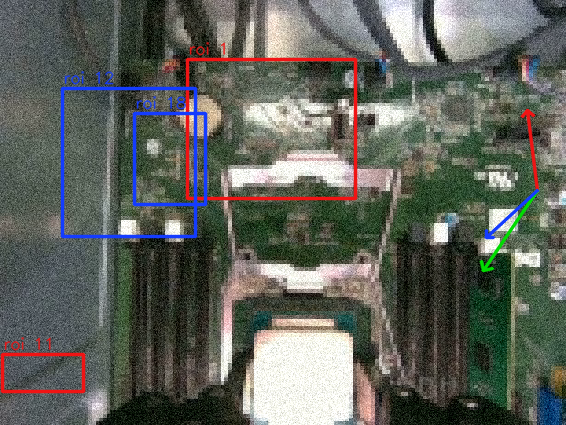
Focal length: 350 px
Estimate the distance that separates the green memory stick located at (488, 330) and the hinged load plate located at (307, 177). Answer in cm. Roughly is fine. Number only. 10
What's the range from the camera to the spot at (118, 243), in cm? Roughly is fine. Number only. 17
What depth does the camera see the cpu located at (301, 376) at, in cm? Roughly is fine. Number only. 15
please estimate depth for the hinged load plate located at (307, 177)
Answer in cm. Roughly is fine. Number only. 17
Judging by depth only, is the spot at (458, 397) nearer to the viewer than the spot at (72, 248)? yes
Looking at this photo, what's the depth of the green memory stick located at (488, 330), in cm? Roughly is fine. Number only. 15
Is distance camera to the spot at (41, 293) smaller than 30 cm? yes
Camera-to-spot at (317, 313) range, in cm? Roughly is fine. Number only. 16
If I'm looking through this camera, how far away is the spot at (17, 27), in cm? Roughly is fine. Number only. 11
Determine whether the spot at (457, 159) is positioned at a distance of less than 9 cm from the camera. no
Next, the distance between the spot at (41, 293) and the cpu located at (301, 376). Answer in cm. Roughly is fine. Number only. 10
